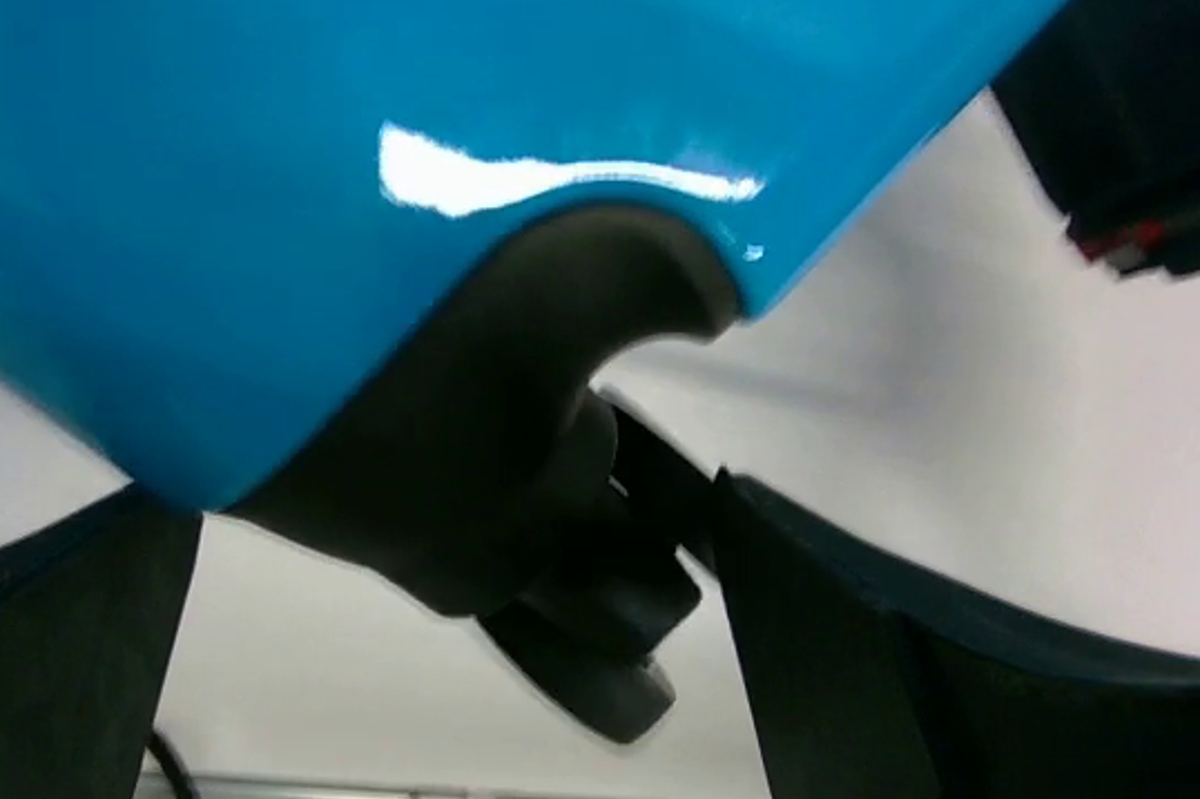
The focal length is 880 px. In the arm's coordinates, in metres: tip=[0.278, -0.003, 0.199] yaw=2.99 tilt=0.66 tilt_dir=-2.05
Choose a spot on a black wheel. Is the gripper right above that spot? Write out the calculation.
Black wheel: at (554, 599)
Where the gripper would land: (455, 487)
Gap right in the image ~ 0.015 m
Gap up in the image ~ -0.018 m
Image right, in the arm's axes = (cos(yaw), sin(yaw)) = (cos(2.99), sin(2.99)) = (-0.989, 0.151)
Image up, in the arm's axes = (-sin(yaw), cos(yaw)) = (-0.151, -0.989)
Move = gap right * image right + gap up * image up = 0.015 * (-0.989, 0.151) + (-0.018) * (-0.151, -0.989) = (-0.012, 0.020) m
Goal = tip + move = (0.278, -0.003) + (-0.012, 0.020) = (0.266, 0.017) m
Distance to move = sqrt((-0.012)**2 + 0.020**2) = 0.023 m
Lined up (within 0.02 m)? 0.023 >= 0.02, so no
